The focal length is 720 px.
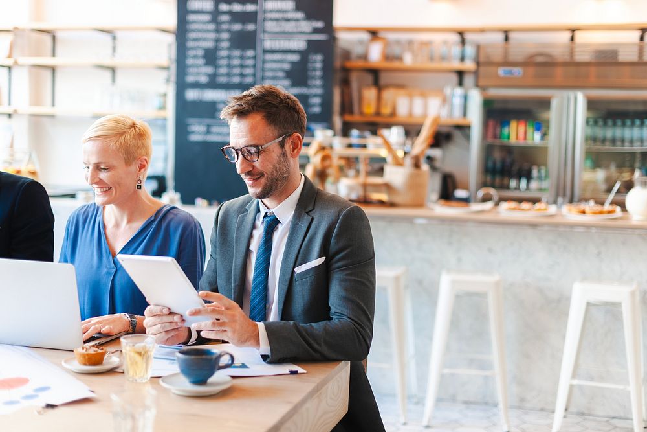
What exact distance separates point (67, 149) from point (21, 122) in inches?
20.7

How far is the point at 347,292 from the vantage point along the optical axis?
5.96 ft

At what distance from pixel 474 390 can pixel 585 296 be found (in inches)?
35.6

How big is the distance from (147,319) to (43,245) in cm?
71

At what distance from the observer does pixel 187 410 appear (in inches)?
52.2

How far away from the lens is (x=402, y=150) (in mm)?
4641

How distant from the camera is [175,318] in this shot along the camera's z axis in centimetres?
166

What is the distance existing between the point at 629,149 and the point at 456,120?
1.46 m

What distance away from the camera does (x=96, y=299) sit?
2.21 meters

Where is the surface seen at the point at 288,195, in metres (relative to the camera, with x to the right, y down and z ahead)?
(-0.09, -0.06, 1.95)

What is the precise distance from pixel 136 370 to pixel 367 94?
18.1 feet

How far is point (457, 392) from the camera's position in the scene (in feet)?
13.3

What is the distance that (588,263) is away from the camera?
3840mm

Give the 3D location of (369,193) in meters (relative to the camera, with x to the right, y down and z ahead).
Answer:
(0.28, -0.13, 4.29)

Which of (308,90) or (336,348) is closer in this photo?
(336,348)

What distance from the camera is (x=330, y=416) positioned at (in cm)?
165

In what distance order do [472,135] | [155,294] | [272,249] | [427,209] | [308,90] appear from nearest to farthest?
[155,294], [272,249], [427,209], [308,90], [472,135]

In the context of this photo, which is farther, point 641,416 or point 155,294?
point 641,416

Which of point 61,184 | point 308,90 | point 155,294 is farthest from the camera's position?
point 61,184

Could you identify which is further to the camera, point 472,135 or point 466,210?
point 472,135

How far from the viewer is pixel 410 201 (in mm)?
4168

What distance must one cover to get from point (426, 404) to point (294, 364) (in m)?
2.23

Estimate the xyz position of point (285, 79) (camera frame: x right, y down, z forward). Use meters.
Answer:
(-0.28, -0.99, 5.21)
